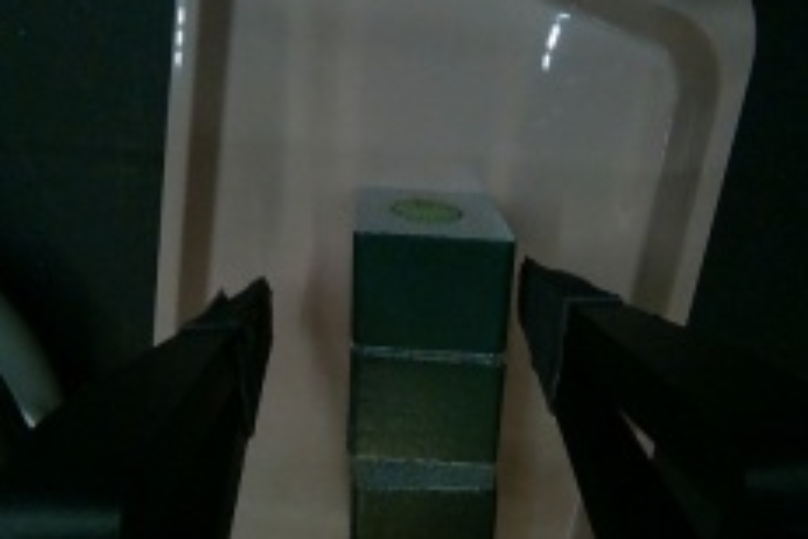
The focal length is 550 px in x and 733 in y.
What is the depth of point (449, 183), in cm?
15.3
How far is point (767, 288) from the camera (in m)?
0.160
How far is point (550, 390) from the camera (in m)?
0.130
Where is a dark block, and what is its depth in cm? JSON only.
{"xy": [404, 407], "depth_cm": 12.1}
